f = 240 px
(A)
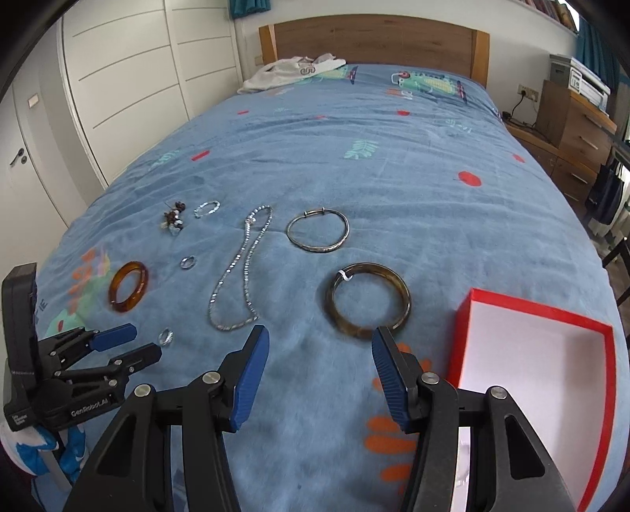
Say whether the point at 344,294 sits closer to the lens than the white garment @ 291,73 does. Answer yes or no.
Yes
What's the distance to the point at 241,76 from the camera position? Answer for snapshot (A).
Roughly 146.6 cm
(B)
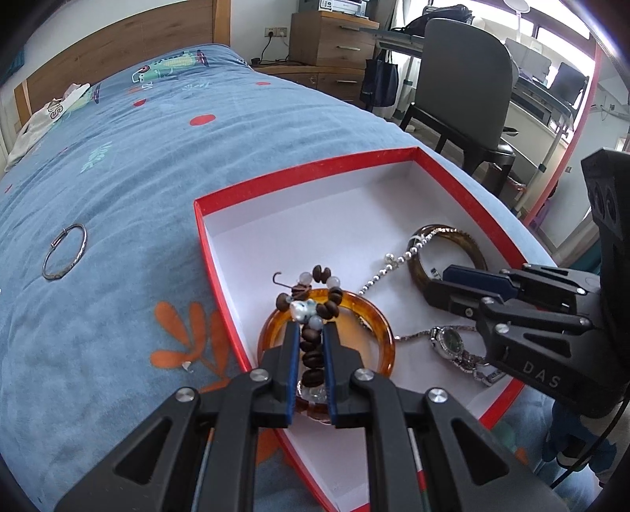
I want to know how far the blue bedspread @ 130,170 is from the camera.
Roughly 21.9 cm
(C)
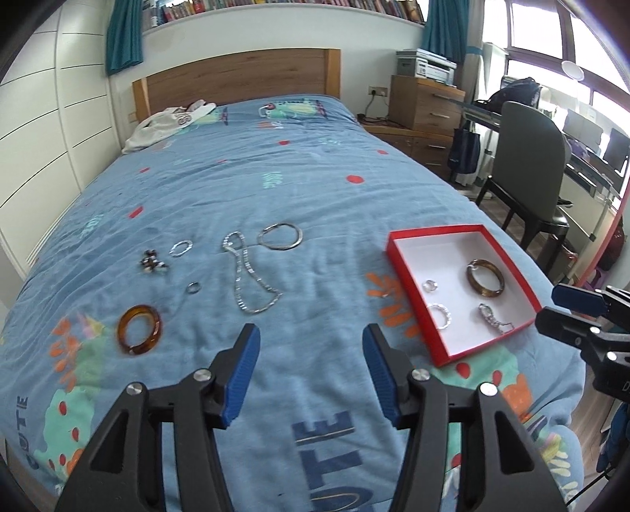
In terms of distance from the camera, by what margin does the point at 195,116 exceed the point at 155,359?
Roughly 85.9 cm
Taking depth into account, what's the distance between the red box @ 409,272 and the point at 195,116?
Roughly 143.1 cm
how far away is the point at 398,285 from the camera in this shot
Roughly 31.8 cm
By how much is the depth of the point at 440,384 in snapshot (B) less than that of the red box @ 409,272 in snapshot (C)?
17.3 cm
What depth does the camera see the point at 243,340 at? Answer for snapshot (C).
Roughly 10.2 cm
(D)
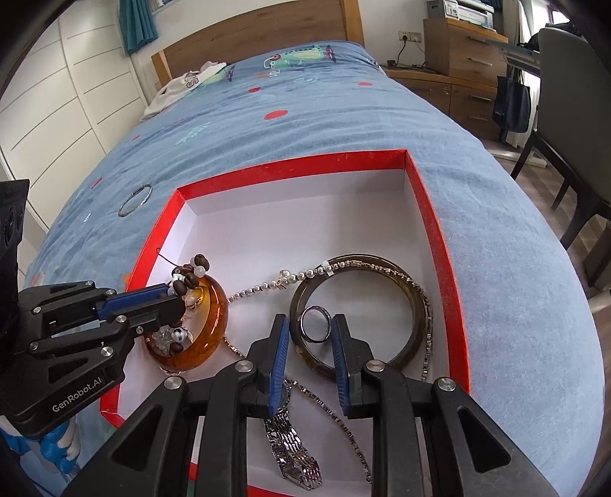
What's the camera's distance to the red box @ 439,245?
Roughly 10.3 cm
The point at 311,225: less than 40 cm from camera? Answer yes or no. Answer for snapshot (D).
Yes
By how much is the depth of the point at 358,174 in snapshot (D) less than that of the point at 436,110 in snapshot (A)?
46.2 cm
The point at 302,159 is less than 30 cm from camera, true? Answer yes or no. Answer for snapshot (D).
Yes
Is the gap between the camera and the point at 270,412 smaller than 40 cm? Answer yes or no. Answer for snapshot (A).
Yes
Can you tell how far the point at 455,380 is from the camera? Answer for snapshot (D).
Roughly 7.3 cm
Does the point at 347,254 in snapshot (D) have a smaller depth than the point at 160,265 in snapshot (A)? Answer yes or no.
Yes
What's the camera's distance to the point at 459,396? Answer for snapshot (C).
Roughly 6.6 cm
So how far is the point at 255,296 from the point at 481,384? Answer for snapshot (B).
Roughly 16.5 cm
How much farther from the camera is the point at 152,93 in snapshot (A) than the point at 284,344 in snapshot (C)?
57.3 cm
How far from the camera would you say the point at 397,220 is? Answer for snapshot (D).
Roughly 15.6 cm
